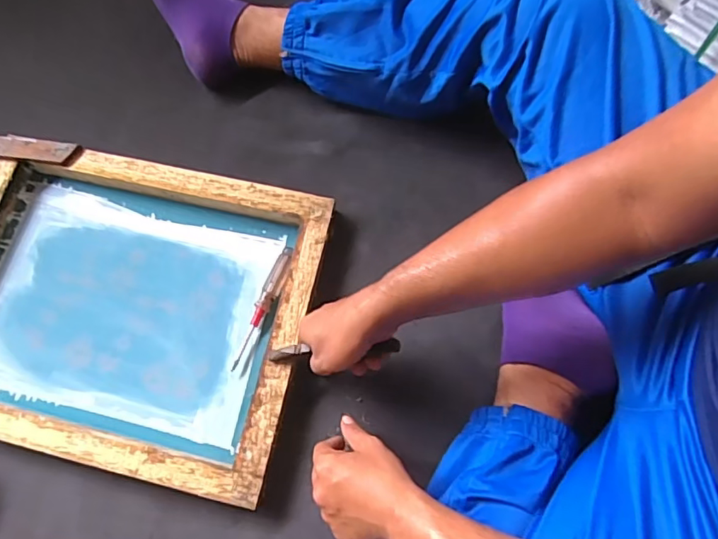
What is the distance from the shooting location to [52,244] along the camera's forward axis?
2.198 ft

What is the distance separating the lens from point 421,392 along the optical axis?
631 millimetres

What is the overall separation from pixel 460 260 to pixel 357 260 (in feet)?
0.795

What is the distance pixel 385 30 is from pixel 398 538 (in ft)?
1.811

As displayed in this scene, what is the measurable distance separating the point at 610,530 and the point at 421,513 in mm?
159

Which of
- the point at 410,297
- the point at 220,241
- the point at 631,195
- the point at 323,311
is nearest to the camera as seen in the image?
the point at 631,195

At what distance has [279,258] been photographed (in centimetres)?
66.2

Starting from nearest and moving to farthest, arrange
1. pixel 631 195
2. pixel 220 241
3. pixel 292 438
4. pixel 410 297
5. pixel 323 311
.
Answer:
pixel 631 195
pixel 410 297
pixel 323 311
pixel 292 438
pixel 220 241

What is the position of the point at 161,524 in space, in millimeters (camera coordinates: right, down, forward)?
(-226, 290, 587)

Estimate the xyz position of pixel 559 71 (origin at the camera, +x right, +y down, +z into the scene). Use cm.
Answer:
(20.3, -20.2, 54.0)

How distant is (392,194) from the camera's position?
2.301ft

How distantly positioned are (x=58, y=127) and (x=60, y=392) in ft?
1.229

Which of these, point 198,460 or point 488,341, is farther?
point 488,341

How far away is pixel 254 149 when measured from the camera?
712mm

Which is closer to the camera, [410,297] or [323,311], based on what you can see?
[410,297]

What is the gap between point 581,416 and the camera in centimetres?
58.1

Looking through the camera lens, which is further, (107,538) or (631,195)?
(107,538)

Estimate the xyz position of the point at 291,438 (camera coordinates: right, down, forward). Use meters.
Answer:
(-0.080, 0.195, 0.605)

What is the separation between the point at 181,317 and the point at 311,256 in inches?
7.33

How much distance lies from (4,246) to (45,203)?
7.8 cm

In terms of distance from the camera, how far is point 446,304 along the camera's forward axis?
482mm

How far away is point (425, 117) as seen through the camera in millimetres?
725

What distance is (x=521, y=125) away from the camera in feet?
1.930
